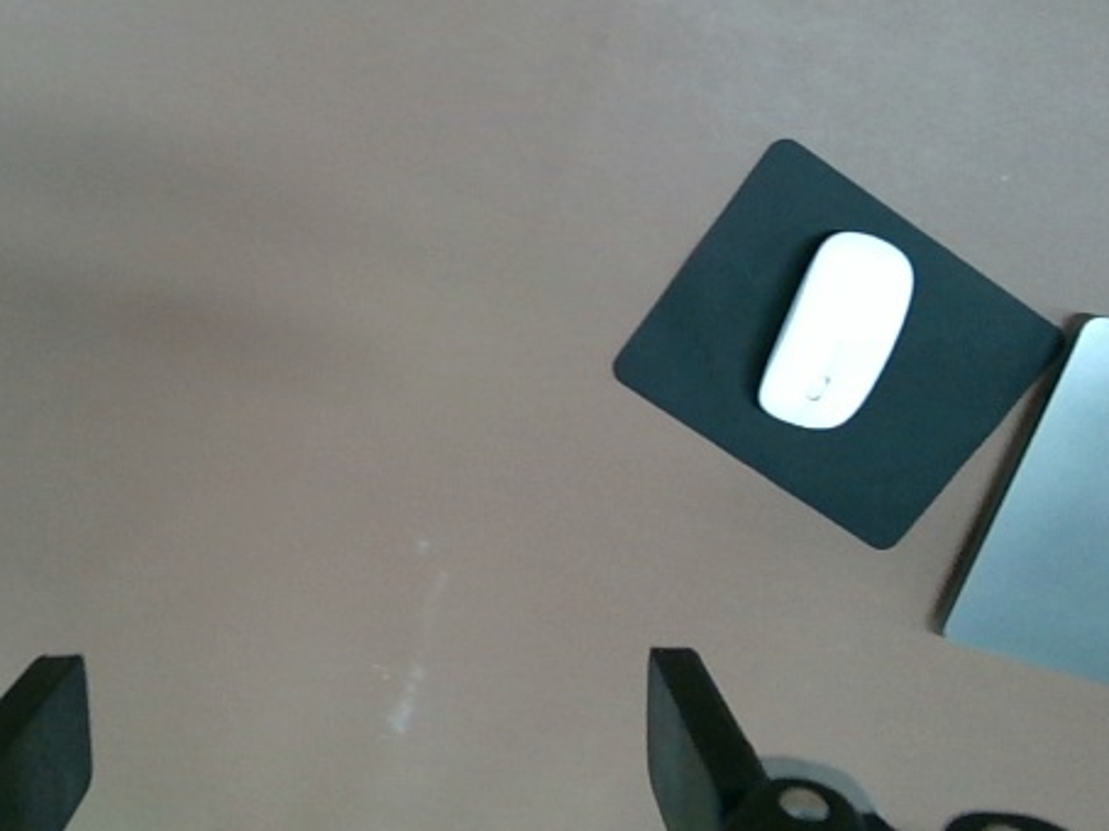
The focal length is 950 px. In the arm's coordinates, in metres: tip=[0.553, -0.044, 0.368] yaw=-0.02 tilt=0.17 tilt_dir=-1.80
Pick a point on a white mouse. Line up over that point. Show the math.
White mouse: at (841, 331)
Where the gripper would land: (437, 254)
Gap right in the picture ~ 0.222 m
Gap up in the picture ~ -0.043 m
Picture right, in the arm's axes = (cos(yaw), sin(yaw)) = (cos(-0.02), sin(-0.02)) = (1.000, -0.020)
Picture up, in the arm's axes = (-sin(yaw), cos(yaw)) = (0.020, 1.000)
Move = gap right * picture right + gap up * picture up = 0.222 * (1.000, -0.020) + (-0.043) * (0.020, 1.000) = (0.221, -0.047) m
New position = tip + move = (0.553, -0.044) + (0.221, -0.047) = (0.774, -0.091) m
Length of the move = sqrt(0.221**2 + (-0.047)**2) = 0.226 m
Lined up before the move (within 0.02 m)? 0.226 >= 0.02, so no
